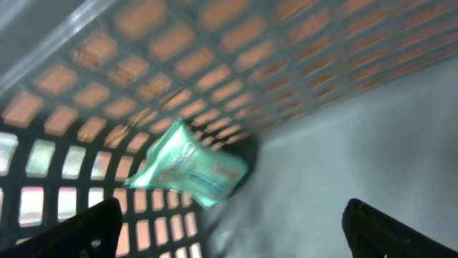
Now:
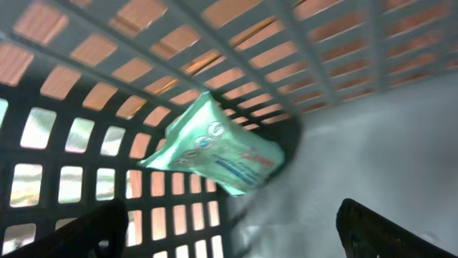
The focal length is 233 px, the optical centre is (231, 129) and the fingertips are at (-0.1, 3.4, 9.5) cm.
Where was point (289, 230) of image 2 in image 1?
[257, 231]
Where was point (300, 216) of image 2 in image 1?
[264, 217]
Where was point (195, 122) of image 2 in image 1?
[171, 144]
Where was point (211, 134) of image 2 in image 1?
[185, 152]
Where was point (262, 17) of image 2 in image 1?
[217, 66]
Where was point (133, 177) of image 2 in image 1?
[119, 195]
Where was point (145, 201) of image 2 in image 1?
[130, 215]
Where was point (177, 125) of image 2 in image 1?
[157, 148]
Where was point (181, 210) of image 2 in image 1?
[162, 222]
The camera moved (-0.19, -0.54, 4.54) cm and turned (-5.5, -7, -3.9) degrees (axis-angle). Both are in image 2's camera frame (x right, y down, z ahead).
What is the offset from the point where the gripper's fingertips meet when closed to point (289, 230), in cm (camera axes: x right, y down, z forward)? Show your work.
Match in image 1: (257, 231)
Lens distortion: small
Without the rotation = (257, 231) rotated by (5.5, 7, 3.9) degrees = (279, 209)
Disparity in y = 209 - 230 = -21 px
Pixels from centre = 209 - 129 = 80 px
Depth = (focal length × move down - pixels from centre × move ahead) / disparity = (233 × (-0.54) - 80 × 4.54) / (-21) = (-125.82 - 363.2) / (-21) = -489.02 / (-21) = 23.3 cm
Right of the camera = (x - centre x) × depth / focal length = (289 - 231) × 23.3 / 233 = 5.8 cm
Down from the camera = (y - centre y) × depth / focal length = (230 - 129) × 23.3 / 233 = 10.1 cm
From the fingertips = (right, down, depth) - fingertips = (5.8, 10.1, 23.3) - (-0.1, 3.4, 9.5) = (5.9, 6.7, 13.8) cm
Would the fingertips close on that exact spot? no
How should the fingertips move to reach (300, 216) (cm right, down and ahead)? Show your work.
Match in image 1: (264, 217)
Lens distortion: small
Without the rotation = (264, 217) rotated by (5.5, 7, 3.9) degrees = (287, 197)
Disparity in y = 197 - 216 = -19 px
Pixels from centre = 197 - 129 = 68 px
Depth = (focal length × move down - pixels from centre × move ahead) / disparity = (233 × (-0.54) - 68 × 4.54) / (-19) = (-125.82 - 308.72) / (-19) = -434.54 / (-19) = 22.9 cm
Right of the camera = (x - centre x) × depth / focal length = (300 - 231) × 22.9 / 233 = 6.8 cm
Down from the camera = (y - centre y) × depth / focal length = (216 - 129) × 22.9 / 233 = 8.6 cm
From the fingertips = (right, down, depth) - fingertips = (6.8, 8.6, 22.9) - (-0.1, 3.4, 9.5) = (6.9, 5.2, 13.4) cm
Would the fingertips close on that exact spot? no
